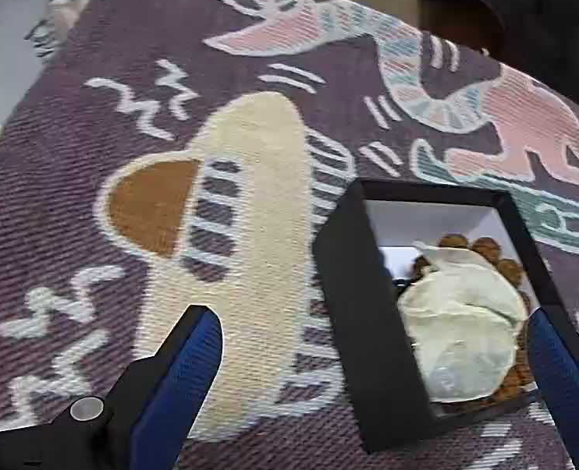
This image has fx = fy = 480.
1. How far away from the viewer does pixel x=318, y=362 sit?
0.225 m
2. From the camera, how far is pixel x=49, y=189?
0.218 m
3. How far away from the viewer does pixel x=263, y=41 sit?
0.353 m
